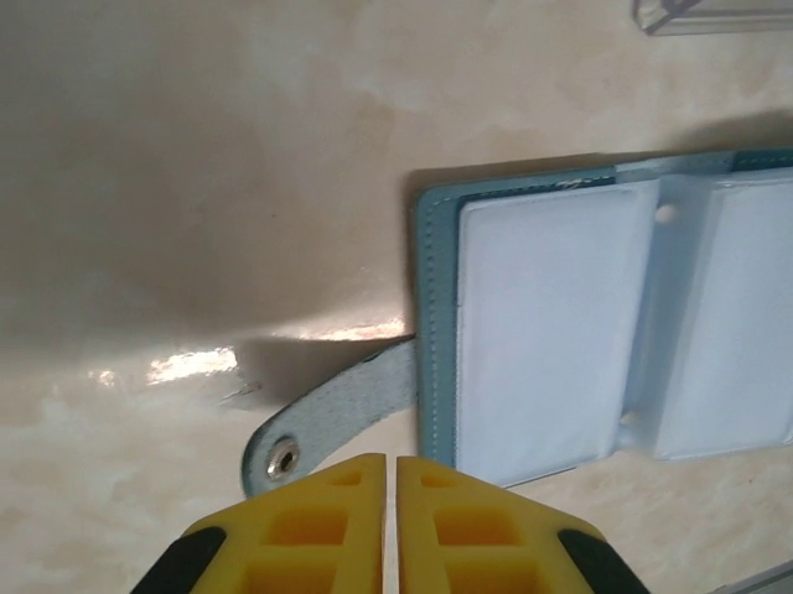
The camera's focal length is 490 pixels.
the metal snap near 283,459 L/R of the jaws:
Left.
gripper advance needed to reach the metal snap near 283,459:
0.023 metres.
